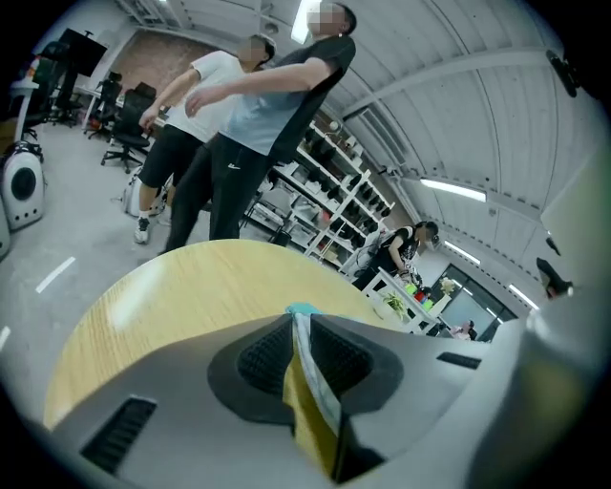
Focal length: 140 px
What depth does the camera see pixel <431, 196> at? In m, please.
Approximately 2.665 m

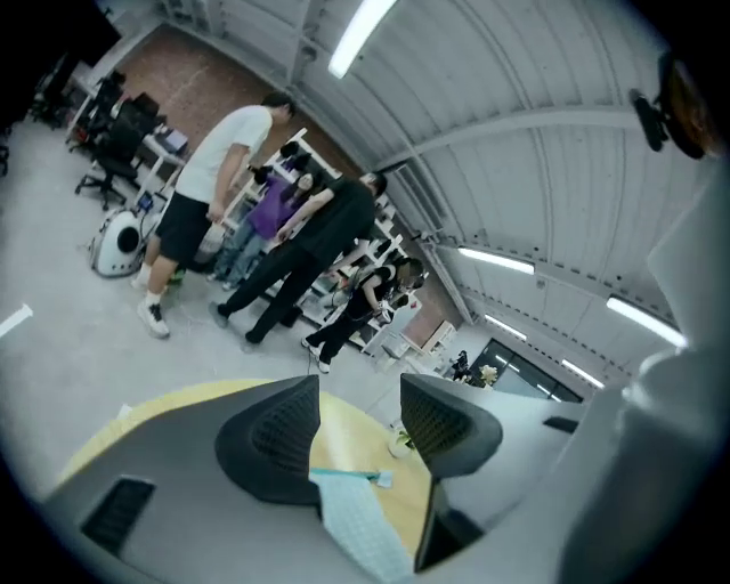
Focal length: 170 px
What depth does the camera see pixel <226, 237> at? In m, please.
Approximately 1.558 m

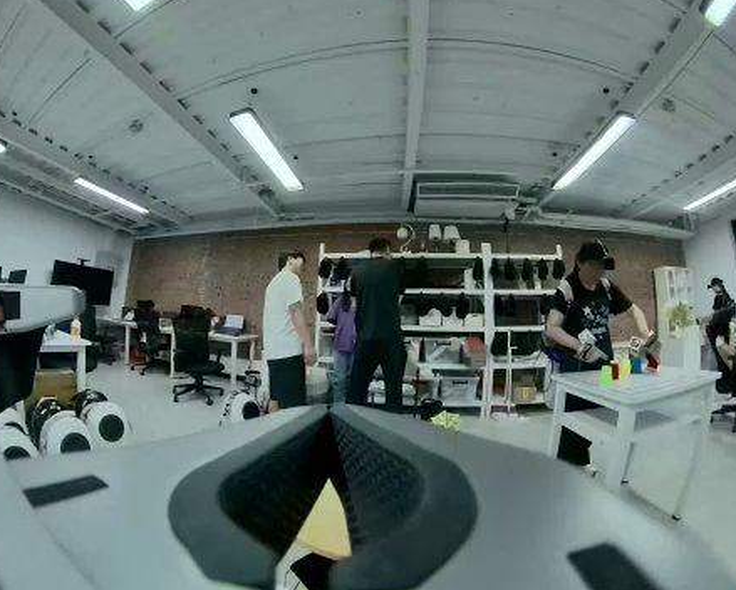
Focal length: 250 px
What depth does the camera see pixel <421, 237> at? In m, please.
Approximately 3.232 m

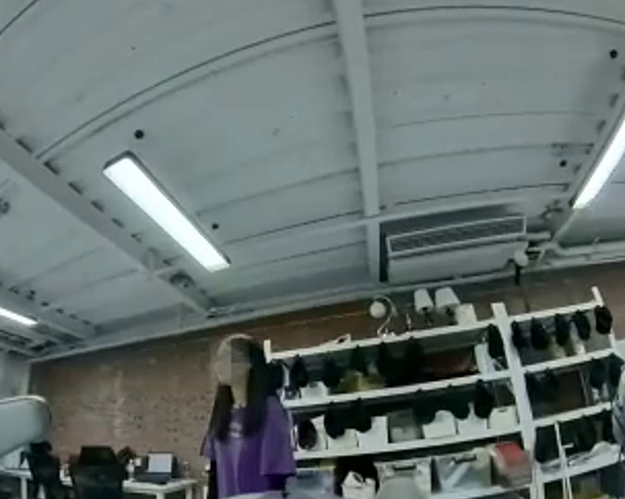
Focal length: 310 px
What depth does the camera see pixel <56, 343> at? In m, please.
Approximately 3.881 m

